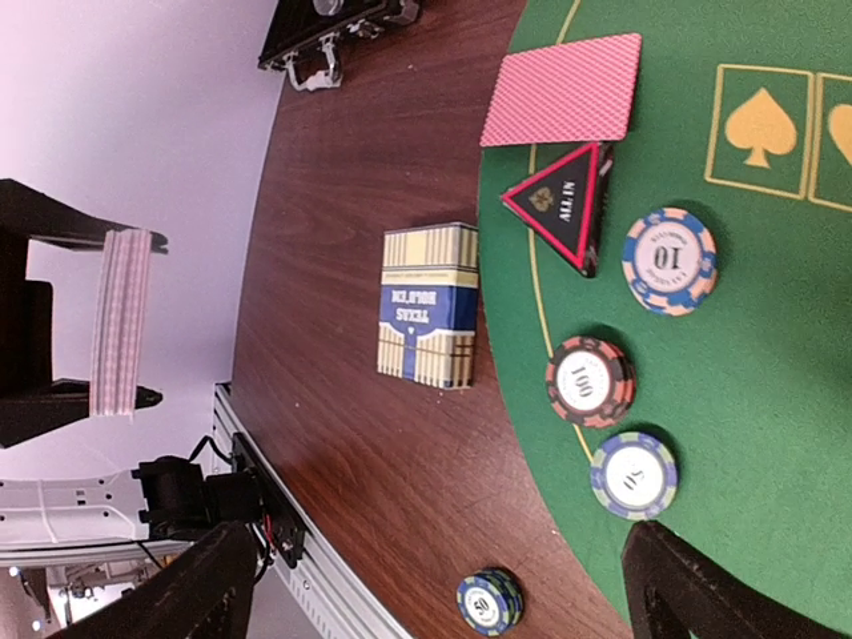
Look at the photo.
- How far left or right should I steer the arm to line up with the box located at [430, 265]? (in cm)
= left: 0.3
- How far in the gripper's pointing direction does the box lie beyond the fingertips? (in cm) Just the number.
= 18.3
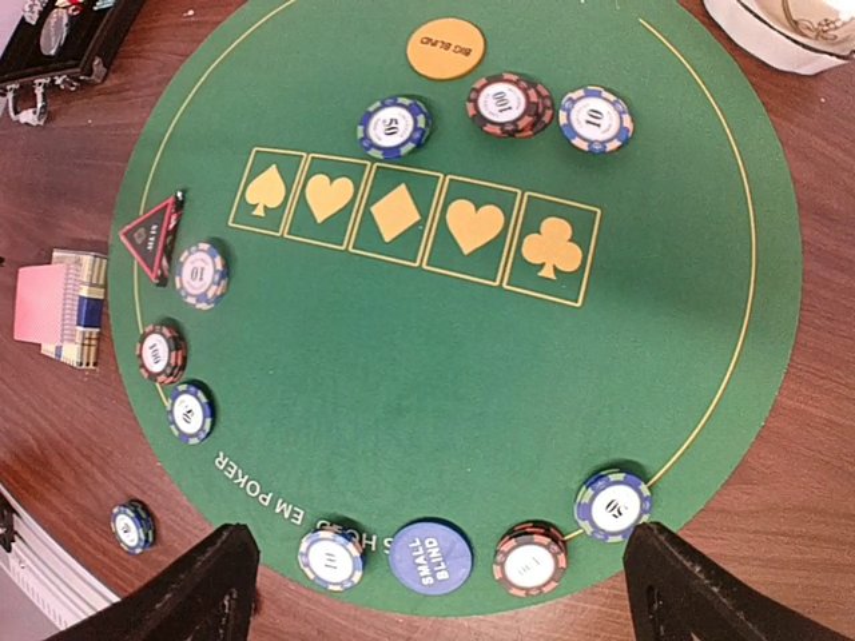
- How far left or right should I steer the arm to line up with the orange disc? (in cm)
= right: 0.6
- How far in the gripper's pointing direction does the orange disc lie beyond the fingertips? (in cm) Just the number.
= 23.8
